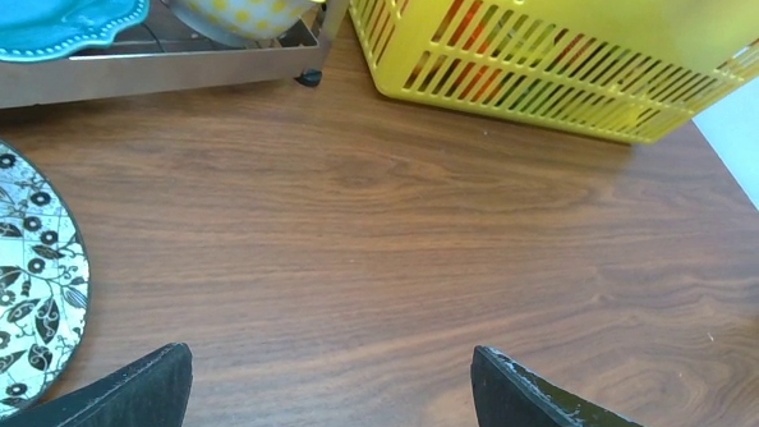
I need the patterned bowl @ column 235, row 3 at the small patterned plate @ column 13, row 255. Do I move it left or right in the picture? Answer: Left.
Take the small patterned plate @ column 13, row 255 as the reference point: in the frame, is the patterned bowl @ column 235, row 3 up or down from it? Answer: Up.
